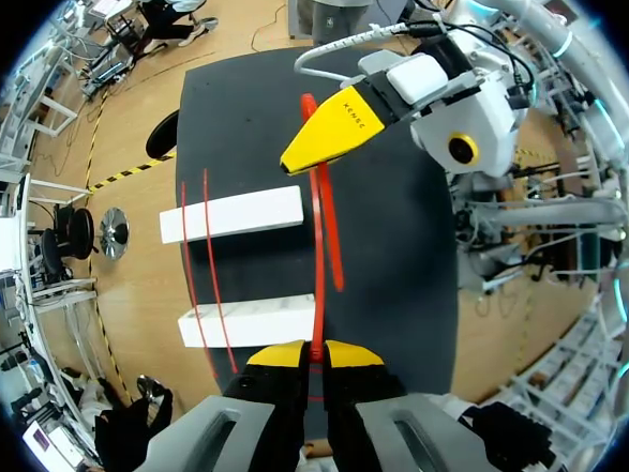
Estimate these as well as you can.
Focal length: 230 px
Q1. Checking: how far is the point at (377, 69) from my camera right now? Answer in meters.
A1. 0.096 meters.

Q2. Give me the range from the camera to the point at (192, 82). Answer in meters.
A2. 0.478 meters.

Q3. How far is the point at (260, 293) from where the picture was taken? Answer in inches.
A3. 19.2 inches.

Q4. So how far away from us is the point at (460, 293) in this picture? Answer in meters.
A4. 1.352 meters.

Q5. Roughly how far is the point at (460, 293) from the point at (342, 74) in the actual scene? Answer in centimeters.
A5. 154.6 centimeters.

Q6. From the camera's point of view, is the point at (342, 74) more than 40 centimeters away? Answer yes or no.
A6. Yes.

